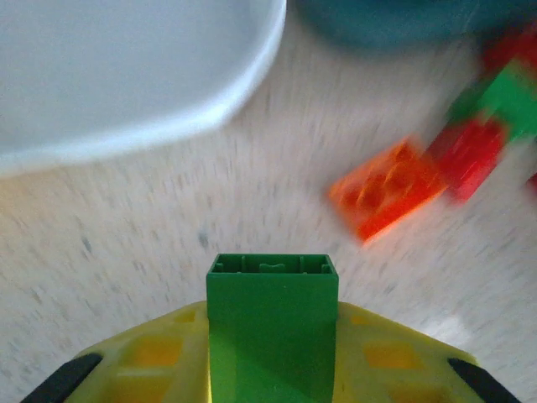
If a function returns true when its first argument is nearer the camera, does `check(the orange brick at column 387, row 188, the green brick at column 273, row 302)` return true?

no

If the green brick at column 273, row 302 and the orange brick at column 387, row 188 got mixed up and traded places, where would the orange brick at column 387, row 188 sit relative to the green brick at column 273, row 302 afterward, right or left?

left

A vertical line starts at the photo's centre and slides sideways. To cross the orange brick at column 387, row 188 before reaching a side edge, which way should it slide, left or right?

right

